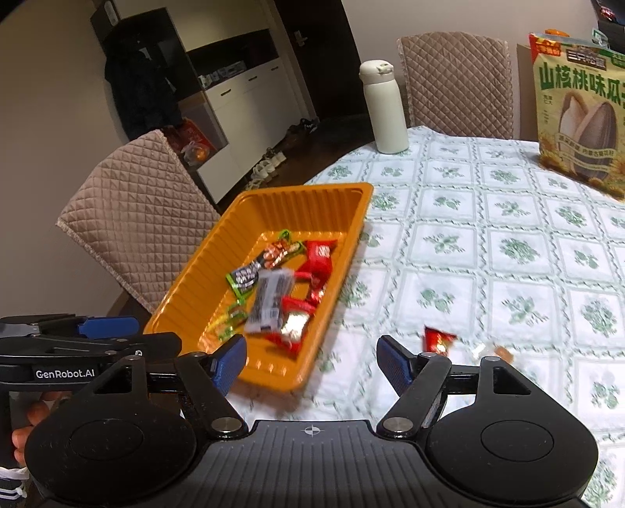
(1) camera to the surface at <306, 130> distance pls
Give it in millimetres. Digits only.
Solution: 2744
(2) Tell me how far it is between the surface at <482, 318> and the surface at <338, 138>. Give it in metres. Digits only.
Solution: 2.604
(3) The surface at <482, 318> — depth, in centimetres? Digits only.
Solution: 25.5
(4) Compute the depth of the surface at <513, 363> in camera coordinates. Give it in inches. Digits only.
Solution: 8.4
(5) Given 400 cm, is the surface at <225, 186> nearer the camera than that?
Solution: Yep.
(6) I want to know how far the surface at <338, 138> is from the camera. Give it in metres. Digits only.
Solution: 2.522
